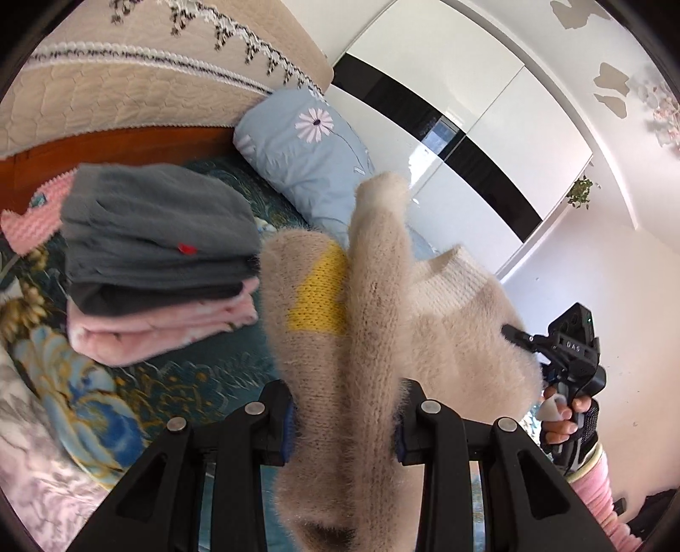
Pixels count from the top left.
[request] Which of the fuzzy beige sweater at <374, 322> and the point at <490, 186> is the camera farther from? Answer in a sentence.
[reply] The point at <490, 186> is deeper.
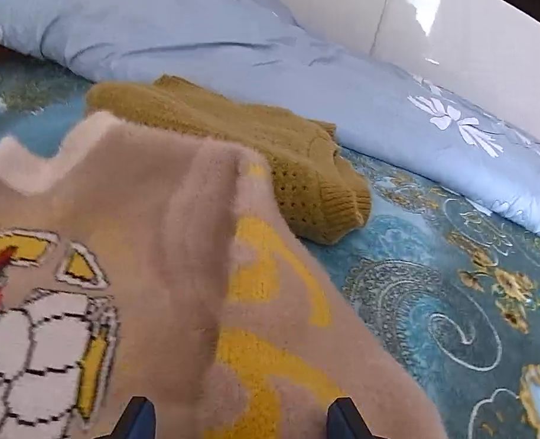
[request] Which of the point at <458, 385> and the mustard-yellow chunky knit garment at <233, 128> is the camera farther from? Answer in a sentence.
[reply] The mustard-yellow chunky knit garment at <233, 128> is deeper.
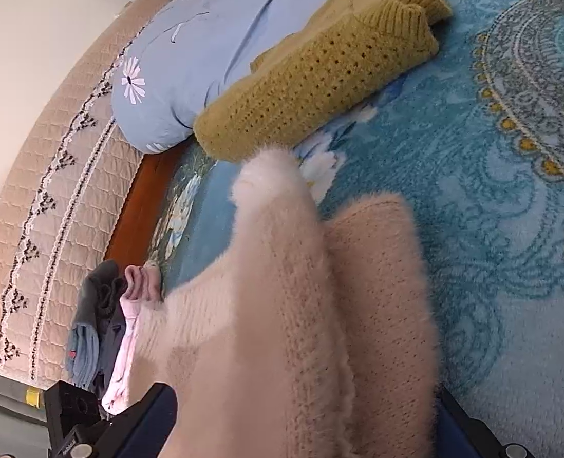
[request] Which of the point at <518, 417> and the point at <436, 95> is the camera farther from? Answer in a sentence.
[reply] The point at <436, 95> is deeper.
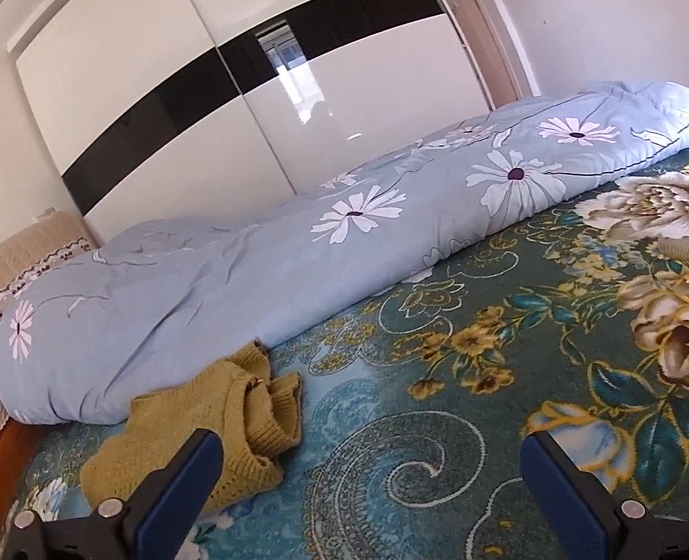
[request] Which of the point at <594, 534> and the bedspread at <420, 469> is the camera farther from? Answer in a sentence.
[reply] The bedspread at <420, 469> is deeper.
